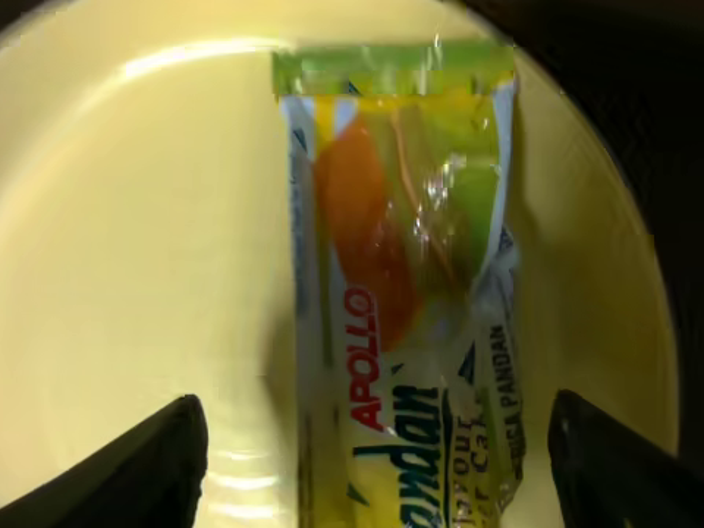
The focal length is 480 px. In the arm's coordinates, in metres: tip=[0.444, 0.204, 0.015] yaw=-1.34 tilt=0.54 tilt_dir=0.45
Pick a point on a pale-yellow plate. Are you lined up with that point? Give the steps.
Pale-yellow plate: pixel (97, 269)
Going straight down, the gripper lands at: (375, 419)
Gap right in the image ≈ -0.075 m
Gap up in the image ≈ 0.034 m
Image right, in the arm's axes = (cos(yaw), sin(yaw)) = (cos(-1.34), sin(-1.34)) = (0.229, -0.973)
Image up, in the arm's axes = (-sin(yaw), cos(yaw)) = (0.973, 0.229)
Move = gap right * image right + gap up * image up = -0.075 * (0.229, -0.973) + 0.034 * (0.973, 0.229) = (0.016, 0.081) m
Goal = tip + move = (0.444, 0.204) + (0.016, 0.081) = (0.460, 0.285) m
Length of the move = sqrt(0.016^2 + 0.081^2) = 0.083 m
Lined up (within 0.02 m)? 0.083 >= 0.02, so no
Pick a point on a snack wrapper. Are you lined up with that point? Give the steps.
Snack wrapper: pixel (449, 405)
Going straight down, the gripper lands at: (375, 419)
Gap right in the image ≈ 0.016 m
Gap up in the image ≈ 0.003 m
Image right, in the arm's axes = (cos(yaw), sin(yaw)) = (cos(-1.34), sin(-1.34)) = (0.229, -0.973)
Image up, in the arm's axes = (-sin(yaw), cos(yaw)) = (0.973, 0.229)
Move = gap right * image right + gap up * image up = 0.016 * (0.229, -0.973) + 0.003 * (0.973, 0.229) = (0.007, -0.015) m
Goal = tip + move = (0.444, 0.204) + (0.007, -0.015) = (0.451, 0.189) m
Length of the move = sqrt(0.007^2 + (-0.015)^2) = 0.017 m
Lined up (within 0.02 m)? 0.017 < 0.02, so yes
